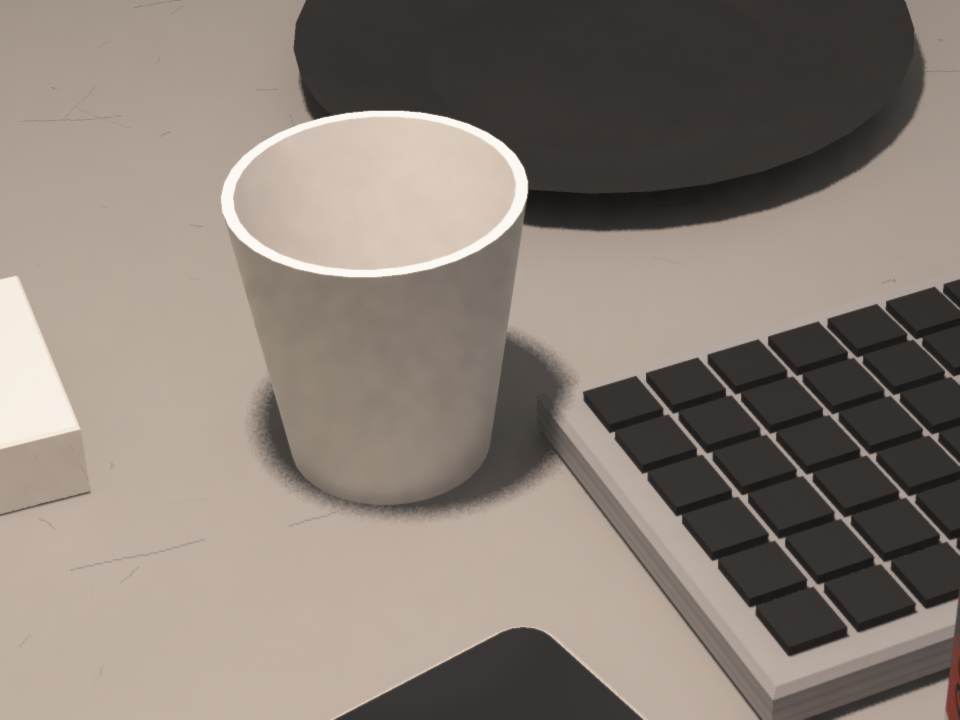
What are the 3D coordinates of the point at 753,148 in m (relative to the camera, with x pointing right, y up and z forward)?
(0.085, 0.066, 0.767)

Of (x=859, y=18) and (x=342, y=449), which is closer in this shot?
(x=342, y=449)

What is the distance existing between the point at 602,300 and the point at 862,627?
0.17 m

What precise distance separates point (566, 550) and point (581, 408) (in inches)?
1.75

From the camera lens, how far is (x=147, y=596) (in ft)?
2.06

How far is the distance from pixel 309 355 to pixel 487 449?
2.76 inches

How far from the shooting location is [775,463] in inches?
25.04

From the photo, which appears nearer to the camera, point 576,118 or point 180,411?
point 180,411

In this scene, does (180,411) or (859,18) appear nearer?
(180,411)

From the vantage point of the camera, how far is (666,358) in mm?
679

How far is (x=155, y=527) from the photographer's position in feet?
2.13

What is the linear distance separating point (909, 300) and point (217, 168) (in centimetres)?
23.3

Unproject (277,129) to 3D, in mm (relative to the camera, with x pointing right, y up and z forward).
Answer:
(-67, 76, 810)

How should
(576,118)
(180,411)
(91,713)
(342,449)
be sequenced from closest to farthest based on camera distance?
1. (91,713)
2. (342,449)
3. (180,411)
4. (576,118)

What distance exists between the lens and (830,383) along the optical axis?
663 millimetres

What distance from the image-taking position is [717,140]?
78.2 centimetres

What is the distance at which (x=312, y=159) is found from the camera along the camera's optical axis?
656 mm

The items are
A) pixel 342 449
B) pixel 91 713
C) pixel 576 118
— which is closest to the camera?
pixel 91 713

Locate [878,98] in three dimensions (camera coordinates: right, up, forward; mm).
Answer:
(127, 83, 781)

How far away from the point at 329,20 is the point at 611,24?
9.8 centimetres

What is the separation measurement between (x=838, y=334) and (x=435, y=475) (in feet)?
0.40

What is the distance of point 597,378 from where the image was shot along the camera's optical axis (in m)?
0.67

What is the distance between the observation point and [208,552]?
0.64m
